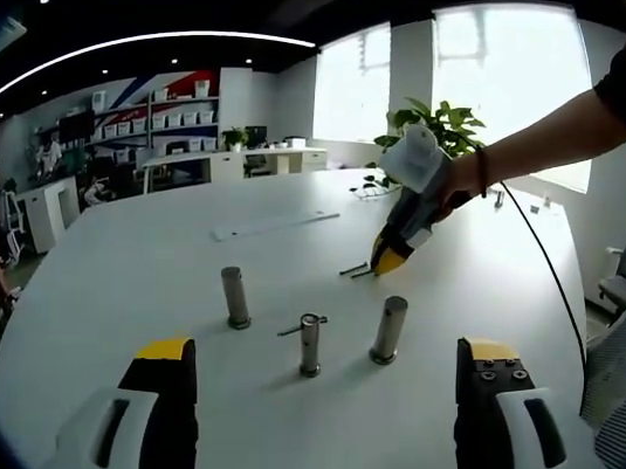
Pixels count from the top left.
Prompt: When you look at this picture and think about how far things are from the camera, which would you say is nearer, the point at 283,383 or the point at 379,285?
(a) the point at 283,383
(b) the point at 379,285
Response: (a) the point at 283,383

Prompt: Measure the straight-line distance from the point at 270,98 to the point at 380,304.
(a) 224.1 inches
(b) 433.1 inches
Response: (a) 224.1 inches

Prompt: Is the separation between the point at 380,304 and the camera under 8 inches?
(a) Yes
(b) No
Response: (b) No

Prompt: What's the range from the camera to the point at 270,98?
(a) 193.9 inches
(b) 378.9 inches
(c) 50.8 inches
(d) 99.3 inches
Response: (a) 193.9 inches

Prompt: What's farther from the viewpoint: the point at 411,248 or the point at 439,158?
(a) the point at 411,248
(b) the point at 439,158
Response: (a) the point at 411,248

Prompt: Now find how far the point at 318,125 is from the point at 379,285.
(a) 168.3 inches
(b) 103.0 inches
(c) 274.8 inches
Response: (a) 168.3 inches

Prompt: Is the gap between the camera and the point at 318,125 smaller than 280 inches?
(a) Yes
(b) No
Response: (a) Yes

